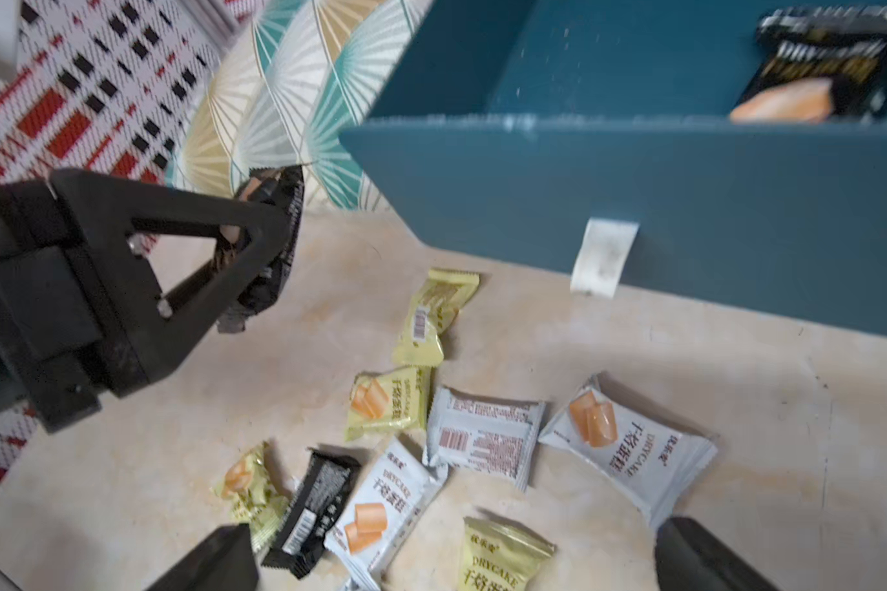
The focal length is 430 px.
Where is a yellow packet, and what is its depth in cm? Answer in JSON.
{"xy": [504, 553], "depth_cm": 24.7}
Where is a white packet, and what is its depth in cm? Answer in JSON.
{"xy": [400, 486], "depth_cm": 29.7}
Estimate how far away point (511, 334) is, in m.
0.337
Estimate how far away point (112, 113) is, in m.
0.628
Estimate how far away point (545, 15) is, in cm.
23.4
